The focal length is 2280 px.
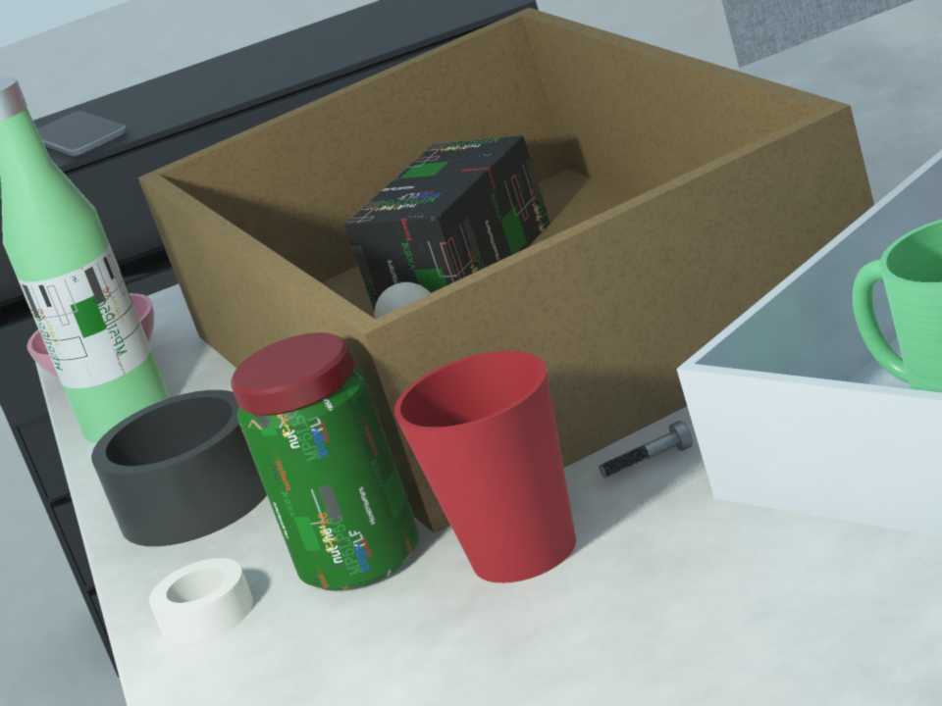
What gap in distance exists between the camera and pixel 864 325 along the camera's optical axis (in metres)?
1.141

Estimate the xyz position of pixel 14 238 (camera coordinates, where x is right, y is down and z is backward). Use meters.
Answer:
(-0.277, -0.069, -1.379)

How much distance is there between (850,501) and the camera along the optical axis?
107.7cm

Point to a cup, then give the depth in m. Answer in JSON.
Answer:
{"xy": [494, 461], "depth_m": 1.088}

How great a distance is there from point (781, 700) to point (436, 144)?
656mm

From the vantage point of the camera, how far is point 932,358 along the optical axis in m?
1.068

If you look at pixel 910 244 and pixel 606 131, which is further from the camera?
pixel 606 131

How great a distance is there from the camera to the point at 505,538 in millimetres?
1111

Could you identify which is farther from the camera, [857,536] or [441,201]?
[441,201]

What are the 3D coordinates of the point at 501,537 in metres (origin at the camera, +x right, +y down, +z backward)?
(0.015, 0.090, -1.111)

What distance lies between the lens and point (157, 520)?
126.8 cm

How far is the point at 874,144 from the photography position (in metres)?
1.495

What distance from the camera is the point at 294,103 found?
2446 mm

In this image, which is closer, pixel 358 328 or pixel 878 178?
pixel 358 328

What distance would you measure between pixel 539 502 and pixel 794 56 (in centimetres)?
68.9

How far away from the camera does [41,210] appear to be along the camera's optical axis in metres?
1.371

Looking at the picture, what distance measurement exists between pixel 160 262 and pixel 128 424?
4.450 feet

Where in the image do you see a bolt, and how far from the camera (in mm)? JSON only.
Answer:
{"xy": [650, 449], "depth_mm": 1188}

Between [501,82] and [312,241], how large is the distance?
173 mm
